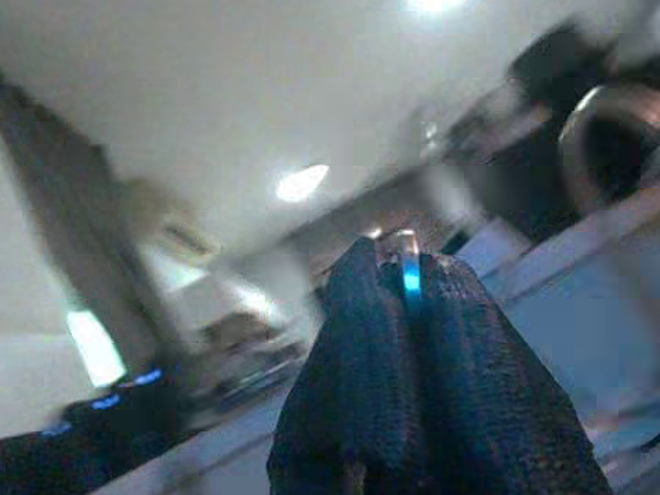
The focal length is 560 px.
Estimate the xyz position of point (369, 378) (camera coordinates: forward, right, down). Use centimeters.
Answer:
(6.3, 0.4, 1.5)

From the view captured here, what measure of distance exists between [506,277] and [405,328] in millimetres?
569

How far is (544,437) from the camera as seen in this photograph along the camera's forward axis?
59mm

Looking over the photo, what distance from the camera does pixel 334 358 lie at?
6.7cm

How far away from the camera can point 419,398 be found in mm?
65

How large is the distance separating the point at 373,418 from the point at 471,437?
0.036ft

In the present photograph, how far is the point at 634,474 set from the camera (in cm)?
52.8

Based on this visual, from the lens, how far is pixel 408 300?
79mm

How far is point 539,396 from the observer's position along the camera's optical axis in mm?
63

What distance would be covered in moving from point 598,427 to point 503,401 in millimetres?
609

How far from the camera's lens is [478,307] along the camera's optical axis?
7.4cm

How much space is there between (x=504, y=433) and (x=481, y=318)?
1.7cm

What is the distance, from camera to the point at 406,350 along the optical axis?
0.223 ft

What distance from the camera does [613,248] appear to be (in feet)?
1.977

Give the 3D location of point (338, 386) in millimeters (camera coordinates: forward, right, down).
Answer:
(63, 1, 16)

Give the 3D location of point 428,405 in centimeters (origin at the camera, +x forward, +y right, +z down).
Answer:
(6.6, 1.2, 1.9)

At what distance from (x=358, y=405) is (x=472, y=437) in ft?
0.042
